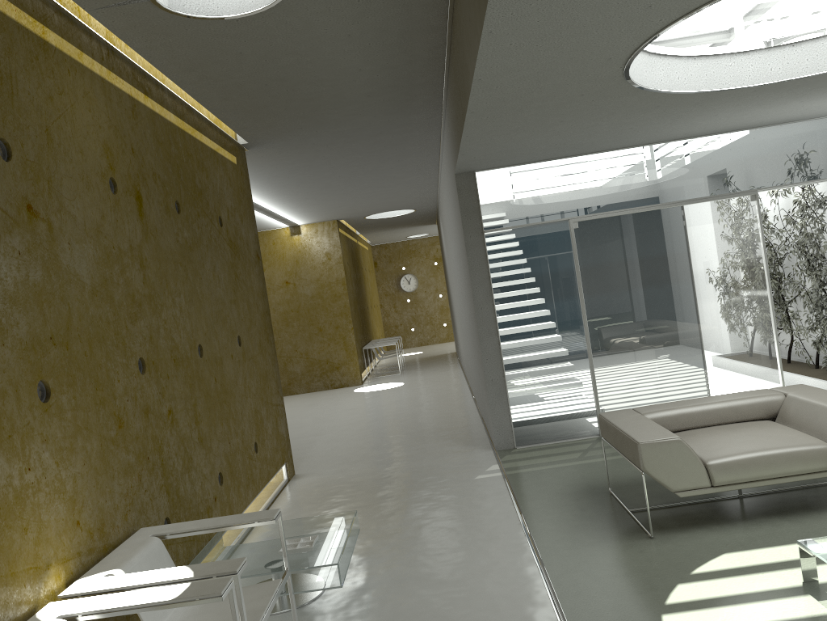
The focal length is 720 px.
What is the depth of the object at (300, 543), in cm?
403.6
